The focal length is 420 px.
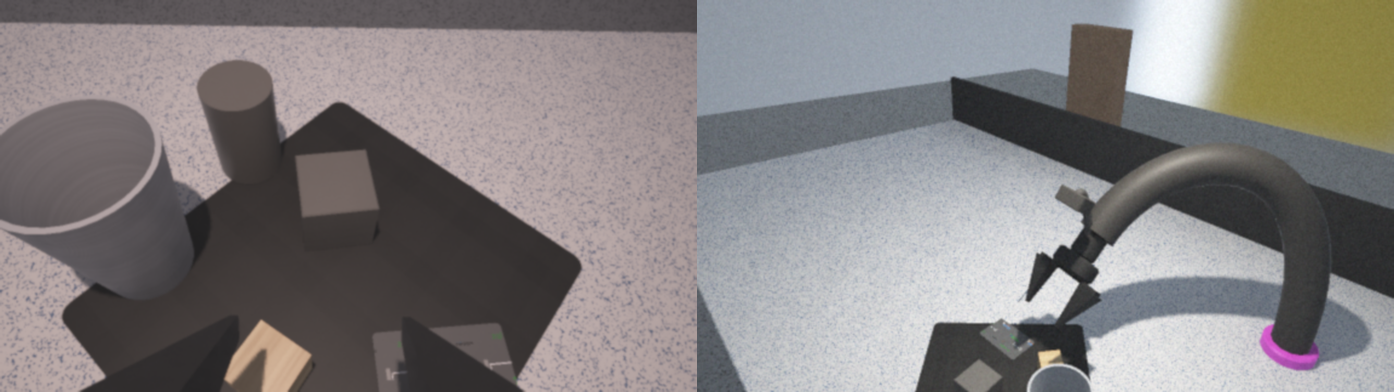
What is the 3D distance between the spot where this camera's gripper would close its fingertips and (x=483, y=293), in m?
0.165

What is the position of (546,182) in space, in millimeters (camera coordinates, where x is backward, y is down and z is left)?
(-350, -11, -165)

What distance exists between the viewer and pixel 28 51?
1.320 feet

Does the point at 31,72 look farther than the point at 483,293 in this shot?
Yes

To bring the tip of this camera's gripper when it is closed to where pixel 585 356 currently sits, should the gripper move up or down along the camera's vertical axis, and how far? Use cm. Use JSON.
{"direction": "down", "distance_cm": 5.2}

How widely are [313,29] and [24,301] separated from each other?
34.7 cm

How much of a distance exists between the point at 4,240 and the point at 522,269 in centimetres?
36.7

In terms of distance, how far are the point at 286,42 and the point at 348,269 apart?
0.259 meters

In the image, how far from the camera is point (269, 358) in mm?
227

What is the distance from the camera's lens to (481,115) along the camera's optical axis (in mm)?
390

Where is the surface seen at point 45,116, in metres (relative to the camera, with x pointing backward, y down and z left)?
(-0.215, -0.041, 0.155)

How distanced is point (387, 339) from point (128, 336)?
16.3cm

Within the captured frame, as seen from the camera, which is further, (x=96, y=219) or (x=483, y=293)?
(x=483, y=293)

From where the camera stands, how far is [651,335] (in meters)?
0.283

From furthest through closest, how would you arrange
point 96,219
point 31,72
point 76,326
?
1. point 31,72
2. point 76,326
3. point 96,219

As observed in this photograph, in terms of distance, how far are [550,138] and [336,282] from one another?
238 millimetres

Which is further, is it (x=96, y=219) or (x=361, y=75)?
(x=361, y=75)

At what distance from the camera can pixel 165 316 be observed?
27.1 centimetres

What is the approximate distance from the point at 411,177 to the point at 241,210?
0.137 meters

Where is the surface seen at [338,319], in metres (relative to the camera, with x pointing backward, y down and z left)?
(-0.276, 0.081, 0.007)

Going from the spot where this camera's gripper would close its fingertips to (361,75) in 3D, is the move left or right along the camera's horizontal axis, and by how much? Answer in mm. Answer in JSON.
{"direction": "right", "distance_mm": 24}

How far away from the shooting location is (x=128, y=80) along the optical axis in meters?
0.388

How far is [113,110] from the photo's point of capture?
223mm

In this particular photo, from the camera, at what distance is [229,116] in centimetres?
26.7

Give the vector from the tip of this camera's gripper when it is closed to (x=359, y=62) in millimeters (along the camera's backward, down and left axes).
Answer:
(-255, -186, -23)

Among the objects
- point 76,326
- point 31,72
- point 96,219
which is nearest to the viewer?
point 96,219

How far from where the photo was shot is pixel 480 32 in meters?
0.460
